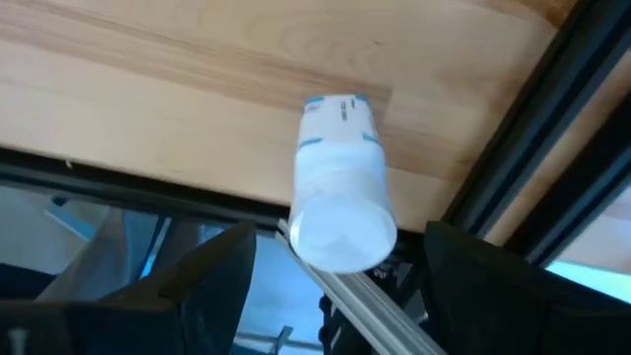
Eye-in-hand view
To grasp the white bottle at <342, 226>, the gripper must open about 3.4 cm.
